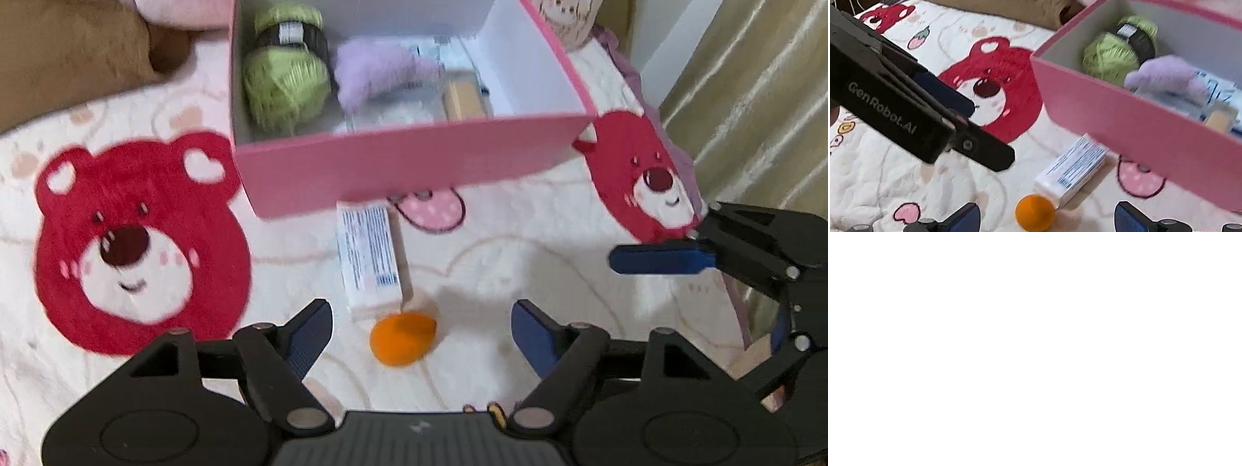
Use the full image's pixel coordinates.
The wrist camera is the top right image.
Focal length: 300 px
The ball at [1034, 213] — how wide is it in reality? 3.9 centimeters
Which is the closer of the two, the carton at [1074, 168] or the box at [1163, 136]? the box
